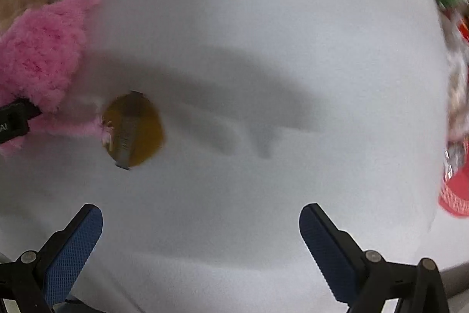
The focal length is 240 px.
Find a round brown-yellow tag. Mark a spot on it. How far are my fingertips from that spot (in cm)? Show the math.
Where the fingertips would meet: pixel (202, 204), depth ≈ 12.9 cm
Round brown-yellow tag: pixel (133, 134), depth ≈ 16.6 cm
Ahead = object depth - fingertip depth = 16.6 - 12.9 = 3.7 cm
Right of the fingertips ≈ -4.9 cm
Down from the fingertips ≈ -4.0 cm
Distance = sqrt(ahead^2 + right^2 + down^2) = sqrt(3.7^2 + (-4.9)^2 + (-4.0)^2) = 7.3 cm
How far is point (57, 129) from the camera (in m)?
0.173
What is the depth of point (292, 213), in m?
0.154
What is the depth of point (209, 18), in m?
0.148
